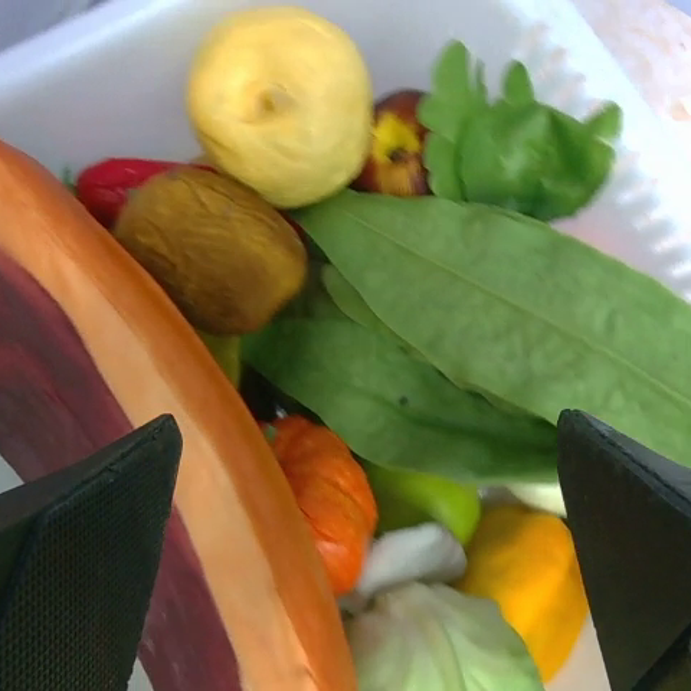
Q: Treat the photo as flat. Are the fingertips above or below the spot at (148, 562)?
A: above
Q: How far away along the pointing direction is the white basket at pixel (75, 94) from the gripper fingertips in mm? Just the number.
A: 127
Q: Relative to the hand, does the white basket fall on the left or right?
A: left
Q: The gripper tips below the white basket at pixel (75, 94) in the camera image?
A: yes
